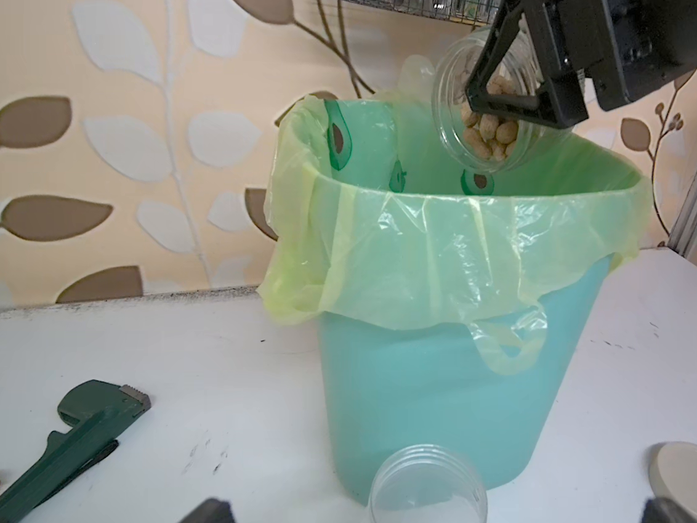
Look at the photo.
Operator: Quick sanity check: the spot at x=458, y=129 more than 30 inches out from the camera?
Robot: no
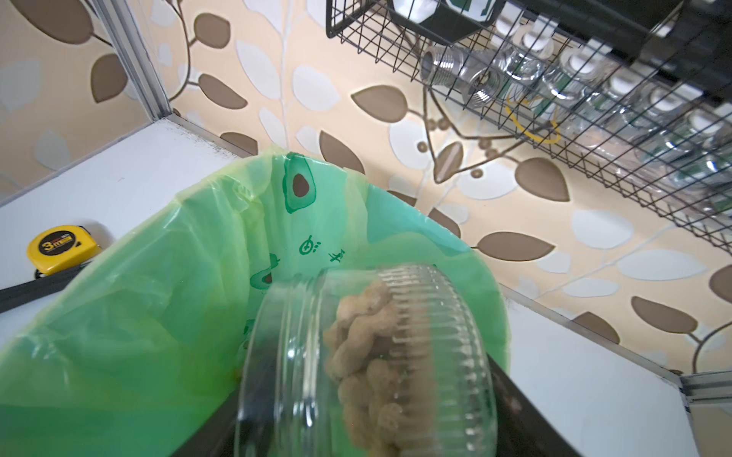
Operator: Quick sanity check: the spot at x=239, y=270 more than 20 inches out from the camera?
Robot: no
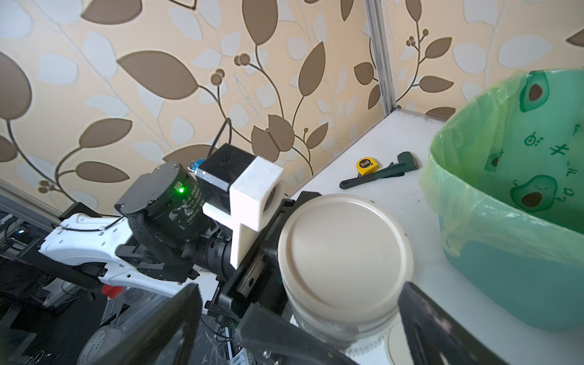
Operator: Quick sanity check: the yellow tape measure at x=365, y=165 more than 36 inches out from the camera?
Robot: no
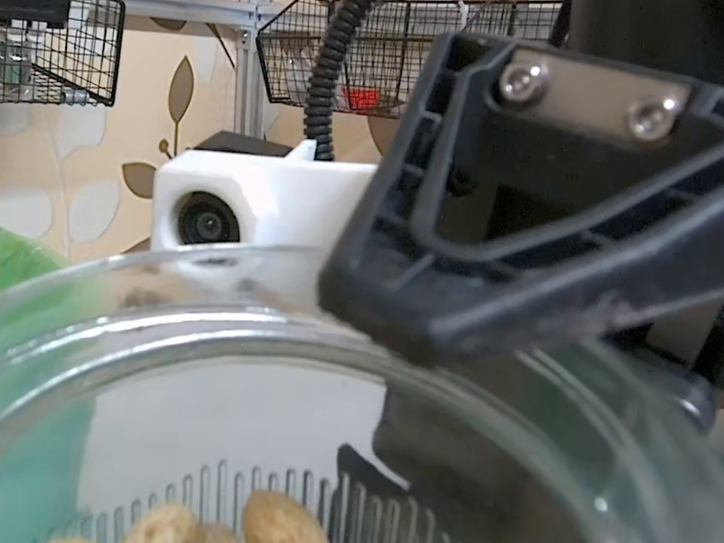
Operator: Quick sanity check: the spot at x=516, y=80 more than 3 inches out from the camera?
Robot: yes
